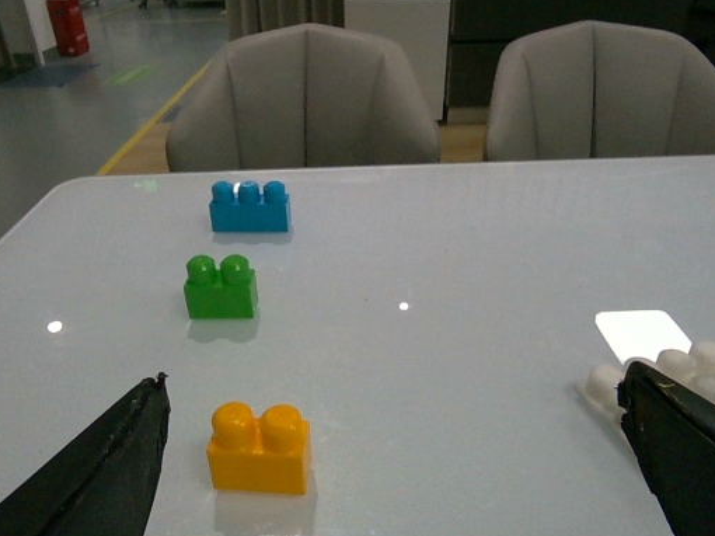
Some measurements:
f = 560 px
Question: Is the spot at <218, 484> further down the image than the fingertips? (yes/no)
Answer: yes

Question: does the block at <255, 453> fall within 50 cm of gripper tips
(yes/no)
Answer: yes

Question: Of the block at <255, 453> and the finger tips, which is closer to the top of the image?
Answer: the finger tips

